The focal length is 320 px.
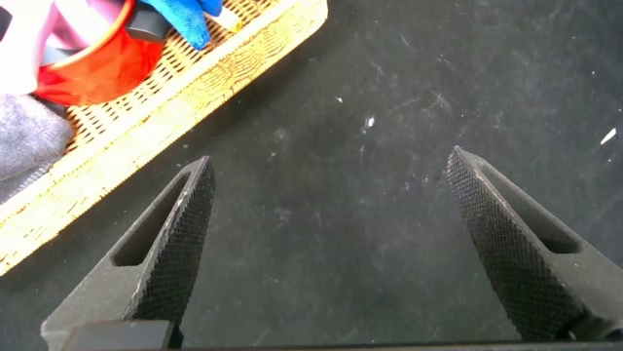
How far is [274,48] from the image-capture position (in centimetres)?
27.8

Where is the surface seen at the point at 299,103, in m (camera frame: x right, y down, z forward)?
(-0.005, -0.065, 0.293)

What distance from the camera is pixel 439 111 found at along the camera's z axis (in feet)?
0.98

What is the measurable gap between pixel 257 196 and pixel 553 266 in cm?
22.8

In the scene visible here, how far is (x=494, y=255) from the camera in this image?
0.294ft

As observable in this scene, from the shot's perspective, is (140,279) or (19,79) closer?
(140,279)

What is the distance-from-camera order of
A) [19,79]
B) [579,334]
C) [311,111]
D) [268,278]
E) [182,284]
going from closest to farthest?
[579,334]
[182,284]
[19,79]
[268,278]
[311,111]

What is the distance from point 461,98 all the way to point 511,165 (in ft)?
0.26

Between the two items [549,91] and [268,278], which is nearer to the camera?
[268,278]

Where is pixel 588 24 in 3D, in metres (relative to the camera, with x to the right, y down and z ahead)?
(0.297, -0.156, 0.327)

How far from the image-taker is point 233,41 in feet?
0.75

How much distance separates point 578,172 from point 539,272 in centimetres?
30.5

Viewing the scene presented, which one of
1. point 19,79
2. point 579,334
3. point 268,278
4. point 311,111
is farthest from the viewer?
point 311,111

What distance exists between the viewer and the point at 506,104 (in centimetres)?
30.5

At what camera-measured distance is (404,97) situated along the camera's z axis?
30.0 centimetres

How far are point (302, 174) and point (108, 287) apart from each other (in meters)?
0.22

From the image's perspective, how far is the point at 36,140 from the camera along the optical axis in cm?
23.9

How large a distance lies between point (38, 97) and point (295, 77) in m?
0.21

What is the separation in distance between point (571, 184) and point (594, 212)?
0.101 feet

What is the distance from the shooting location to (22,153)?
23.6cm

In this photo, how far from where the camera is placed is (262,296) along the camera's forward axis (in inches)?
10.23

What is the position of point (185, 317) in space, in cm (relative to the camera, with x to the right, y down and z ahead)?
(-9.7, 11.6, 25.4)

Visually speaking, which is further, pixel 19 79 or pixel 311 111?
pixel 311 111
